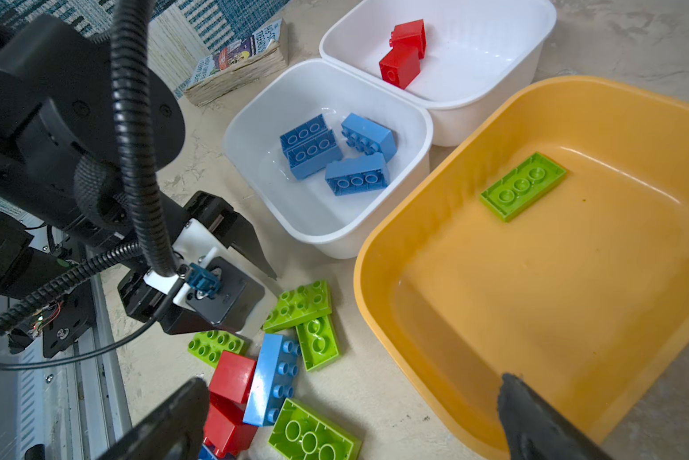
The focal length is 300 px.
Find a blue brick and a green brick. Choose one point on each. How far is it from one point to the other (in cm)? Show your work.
Blue brick: pixel (276, 369), depth ≈ 24.5 cm
Green brick: pixel (539, 173), depth ≈ 26.4 cm
Gap in the image plane ≈ 27.4 cm
Depth gap = 26.4 - 24.5 = 1.9 cm
Total distance = √(gap in the image plane² + depth gap²) = √(27.4² + 1.9²) = 27.5 cm
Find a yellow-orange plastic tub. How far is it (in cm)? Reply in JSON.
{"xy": [568, 297], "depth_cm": 22.1}
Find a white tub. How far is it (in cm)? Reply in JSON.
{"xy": [489, 27], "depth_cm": 34.5}
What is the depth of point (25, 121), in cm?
13.8
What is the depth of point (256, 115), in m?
0.391
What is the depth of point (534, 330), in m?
0.219
